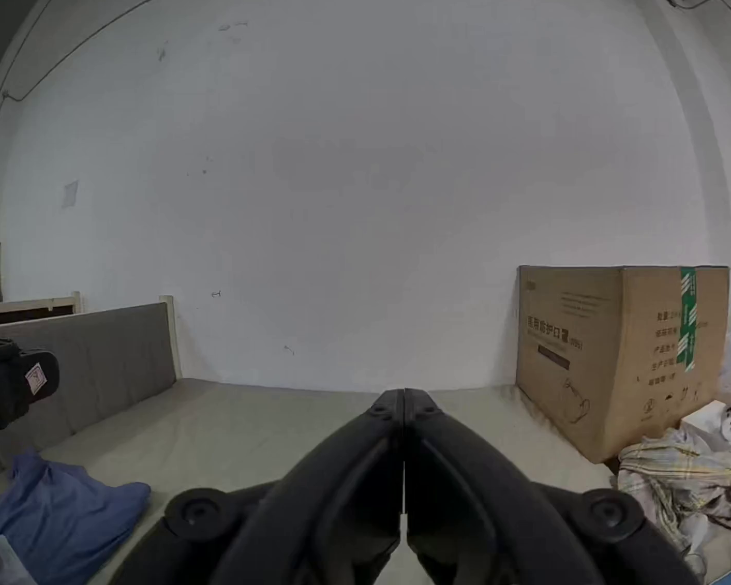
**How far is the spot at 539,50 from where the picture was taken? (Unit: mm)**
Its depth is about 929 mm.

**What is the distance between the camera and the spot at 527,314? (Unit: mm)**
The spot at 527,314 sits about 988 mm away.

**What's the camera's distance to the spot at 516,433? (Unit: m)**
Looks like 0.721 m.

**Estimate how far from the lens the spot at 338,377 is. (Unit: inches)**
Somewhere near 45.5 in.

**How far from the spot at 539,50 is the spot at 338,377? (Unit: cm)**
Close to 181.4 cm.

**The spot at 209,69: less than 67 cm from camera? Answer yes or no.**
no

